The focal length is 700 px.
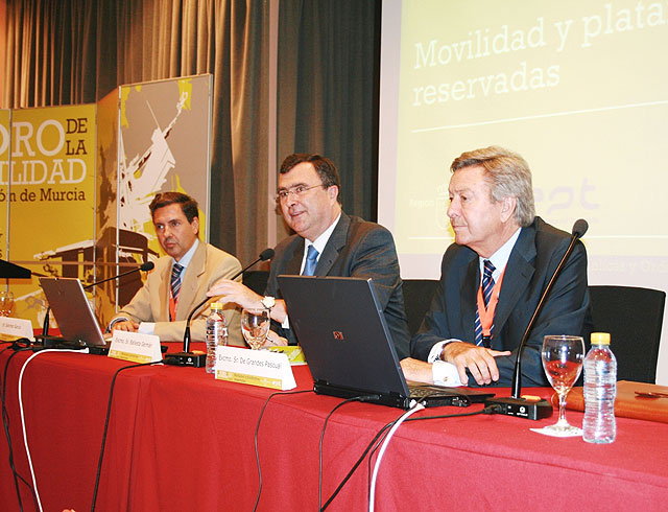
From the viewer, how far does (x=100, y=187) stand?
5.08 m

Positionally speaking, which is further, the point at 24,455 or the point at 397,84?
the point at 397,84

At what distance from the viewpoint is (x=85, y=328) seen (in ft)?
8.11

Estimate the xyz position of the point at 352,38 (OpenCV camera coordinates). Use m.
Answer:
(0.13, -1.50, 4.82)

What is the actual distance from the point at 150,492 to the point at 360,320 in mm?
829

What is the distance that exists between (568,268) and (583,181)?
1186 millimetres

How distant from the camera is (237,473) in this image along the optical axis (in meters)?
1.57

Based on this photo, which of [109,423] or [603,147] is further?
[603,147]

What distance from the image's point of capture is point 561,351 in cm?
126

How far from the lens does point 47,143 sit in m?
5.27

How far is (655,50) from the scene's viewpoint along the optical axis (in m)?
2.86

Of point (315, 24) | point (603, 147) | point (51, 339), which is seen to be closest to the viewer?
point (51, 339)

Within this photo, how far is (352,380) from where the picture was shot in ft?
4.96

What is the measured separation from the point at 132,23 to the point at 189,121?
170 cm

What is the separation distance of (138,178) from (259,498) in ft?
11.9

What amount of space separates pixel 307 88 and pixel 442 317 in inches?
110

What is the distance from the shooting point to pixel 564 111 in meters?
3.16

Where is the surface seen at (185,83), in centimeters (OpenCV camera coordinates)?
(-97, -112, 454)

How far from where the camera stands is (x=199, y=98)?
448cm

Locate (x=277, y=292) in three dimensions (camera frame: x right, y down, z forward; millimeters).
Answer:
(-242, 153, 2980)

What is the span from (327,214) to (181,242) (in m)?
0.93

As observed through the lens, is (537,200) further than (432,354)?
Yes

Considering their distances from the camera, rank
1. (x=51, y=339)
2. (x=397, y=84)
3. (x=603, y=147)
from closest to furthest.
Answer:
(x=51, y=339) → (x=603, y=147) → (x=397, y=84)
